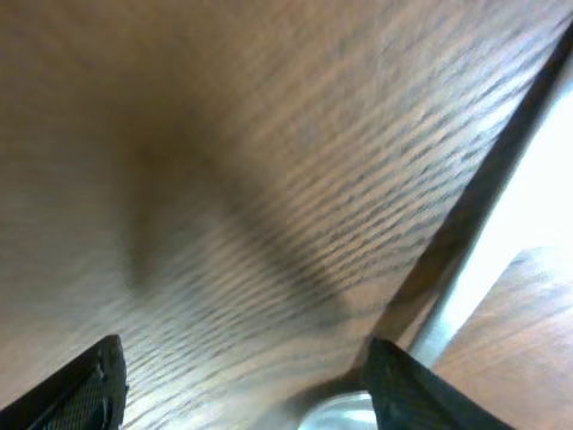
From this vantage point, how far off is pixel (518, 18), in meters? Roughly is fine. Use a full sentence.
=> Pixel (518, 18) lies at roughly 0.07 meters from the camera.
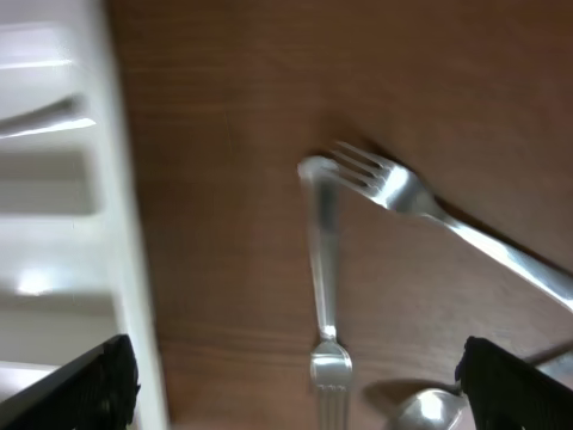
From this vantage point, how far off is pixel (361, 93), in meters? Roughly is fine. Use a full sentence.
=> Pixel (361, 93) lies at roughly 0.22 meters from the camera.
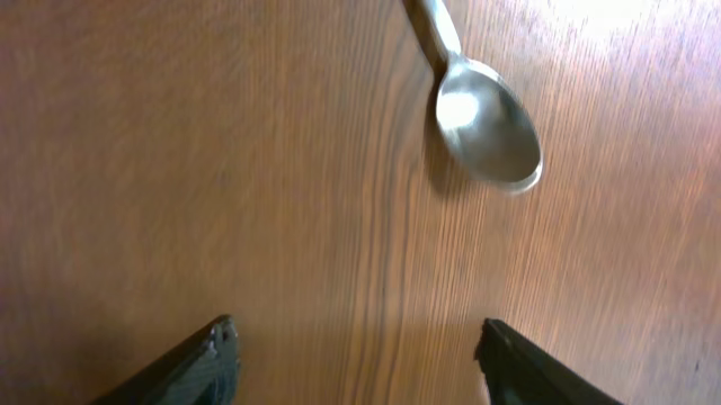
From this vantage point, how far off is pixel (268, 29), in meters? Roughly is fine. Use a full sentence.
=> Pixel (268, 29) lies at roughly 0.16 meters from the camera.
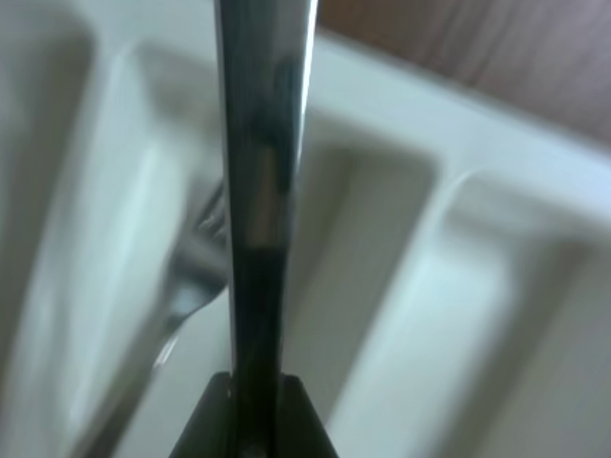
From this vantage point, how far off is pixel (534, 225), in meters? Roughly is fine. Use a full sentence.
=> Pixel (534, 225) lies at roughly 0.20 meters from the camera.
